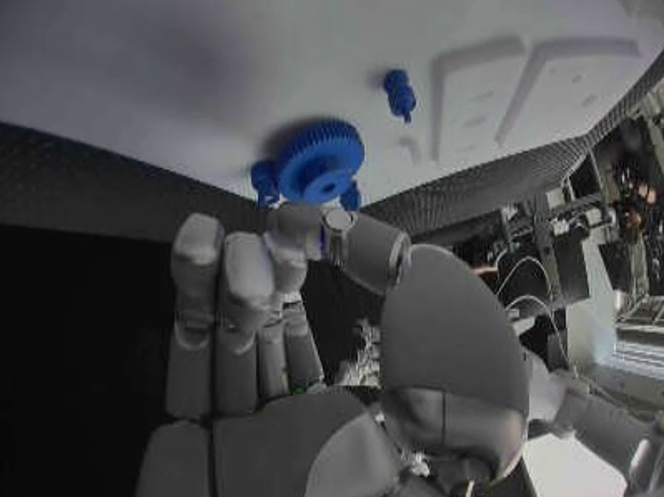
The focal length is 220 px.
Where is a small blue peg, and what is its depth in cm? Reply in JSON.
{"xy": [400, 92], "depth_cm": 9.3}
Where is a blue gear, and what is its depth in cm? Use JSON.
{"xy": [320, 165], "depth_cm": 12.9}
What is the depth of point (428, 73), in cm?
9.6
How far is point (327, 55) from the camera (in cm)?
8.1
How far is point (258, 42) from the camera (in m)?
0.07
